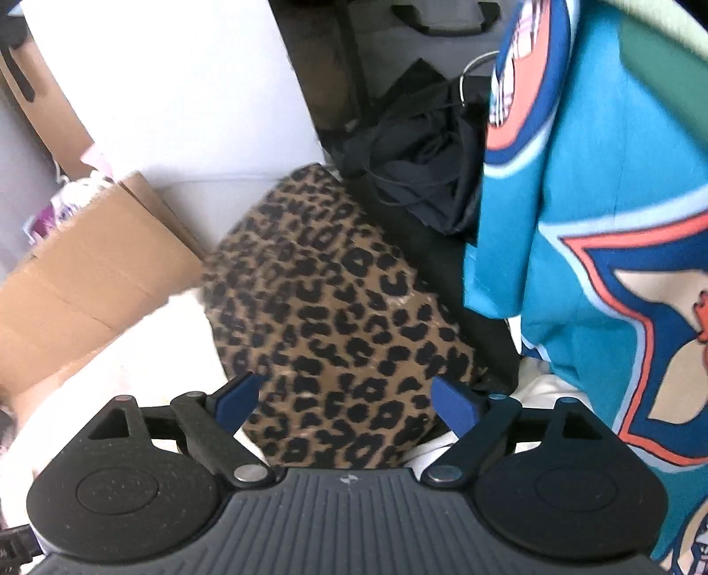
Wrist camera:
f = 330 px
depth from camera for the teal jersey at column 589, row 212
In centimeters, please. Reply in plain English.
In camera coordinates, the teal jersey at column 589, row 212 has a depth of 12.8 cm.
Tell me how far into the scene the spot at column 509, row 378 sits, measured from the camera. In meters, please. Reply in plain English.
Along the camera's viewing axis, the spot at column 509, row 378 is 0.252 m out.
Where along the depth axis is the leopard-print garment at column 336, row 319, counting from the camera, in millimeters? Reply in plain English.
The distance between the lens and the leopard-print garment at column 336, row 319 is 272 mm.
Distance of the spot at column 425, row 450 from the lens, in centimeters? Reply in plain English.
Relative to the camera, the spot at column 425, row 450 sits at a depth of 24.8 cm.
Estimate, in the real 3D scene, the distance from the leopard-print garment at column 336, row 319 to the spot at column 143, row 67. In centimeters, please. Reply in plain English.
The segment joining the leopard-print garment at column 336, row 319 and the spot at column 143, row 67 has a length of 33.1 cm.
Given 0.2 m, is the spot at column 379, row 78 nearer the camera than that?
No.
